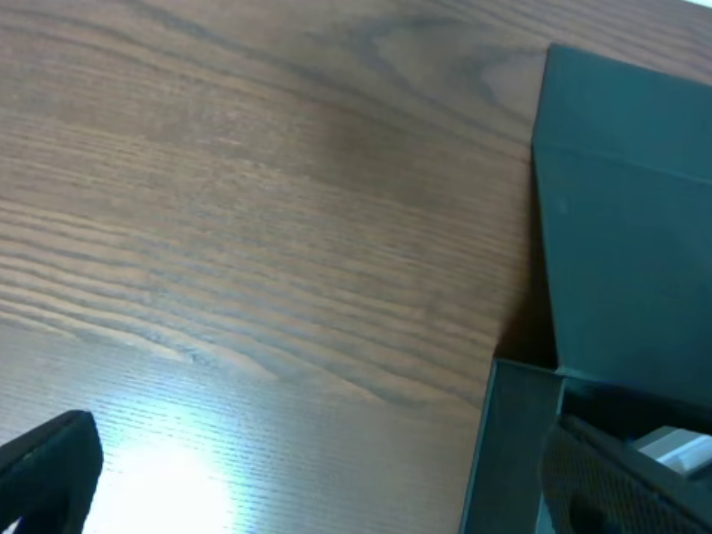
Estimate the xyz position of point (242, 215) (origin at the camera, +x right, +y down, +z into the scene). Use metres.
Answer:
(-0.080, -0.036, 0.331)

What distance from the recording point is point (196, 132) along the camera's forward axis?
0.33 meters

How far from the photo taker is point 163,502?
310mm

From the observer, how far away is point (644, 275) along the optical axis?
1.067 feet

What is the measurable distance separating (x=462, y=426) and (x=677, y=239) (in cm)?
19.8

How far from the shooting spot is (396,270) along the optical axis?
1.139 ft

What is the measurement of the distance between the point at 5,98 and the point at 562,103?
402 millimetres

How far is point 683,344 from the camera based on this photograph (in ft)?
0.99

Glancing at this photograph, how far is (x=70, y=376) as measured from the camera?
1.001 feet

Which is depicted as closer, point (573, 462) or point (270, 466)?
point (573, 462)

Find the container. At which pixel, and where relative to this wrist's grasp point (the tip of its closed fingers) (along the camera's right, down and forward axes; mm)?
(669, 236), offset (226, -55, 257)

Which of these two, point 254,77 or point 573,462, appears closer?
point 573,462

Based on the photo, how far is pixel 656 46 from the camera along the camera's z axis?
393 mm

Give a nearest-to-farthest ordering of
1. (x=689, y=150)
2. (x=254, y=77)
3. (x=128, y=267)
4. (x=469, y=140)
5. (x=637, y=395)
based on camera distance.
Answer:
1. (x=637, y=395)
2. (x=128, y=267)
3. (x=254, y=77)
4. (x=469, y=140)
5. (x=689, y=150)

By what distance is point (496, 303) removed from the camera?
35.8 cm

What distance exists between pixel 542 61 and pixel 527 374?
235mm

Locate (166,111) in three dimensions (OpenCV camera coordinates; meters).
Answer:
(-0.133, -0.108, 0.327)

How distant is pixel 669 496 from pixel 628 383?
0.24 metres
